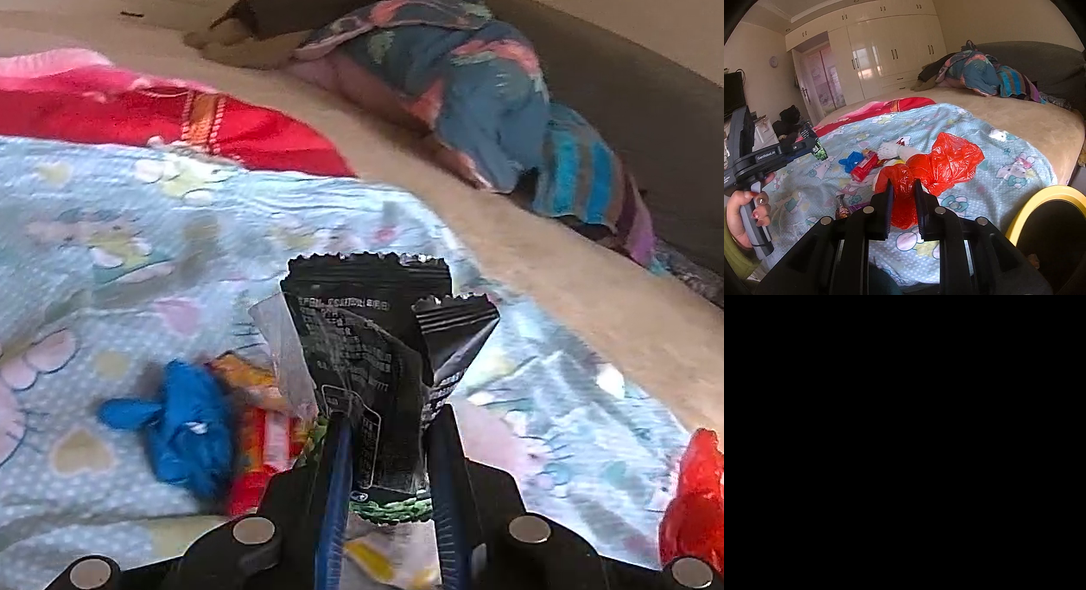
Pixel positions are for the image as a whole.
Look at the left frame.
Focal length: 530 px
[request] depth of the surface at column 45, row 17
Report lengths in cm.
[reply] 119 centimeters
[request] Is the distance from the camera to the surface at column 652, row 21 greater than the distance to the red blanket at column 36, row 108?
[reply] yes
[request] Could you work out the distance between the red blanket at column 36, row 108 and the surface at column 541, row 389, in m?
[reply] 0.65 meters
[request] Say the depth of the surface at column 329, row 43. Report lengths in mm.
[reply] 1442 millimeters
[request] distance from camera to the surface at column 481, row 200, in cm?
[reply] 108 centimeters
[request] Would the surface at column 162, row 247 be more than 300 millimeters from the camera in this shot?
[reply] yes
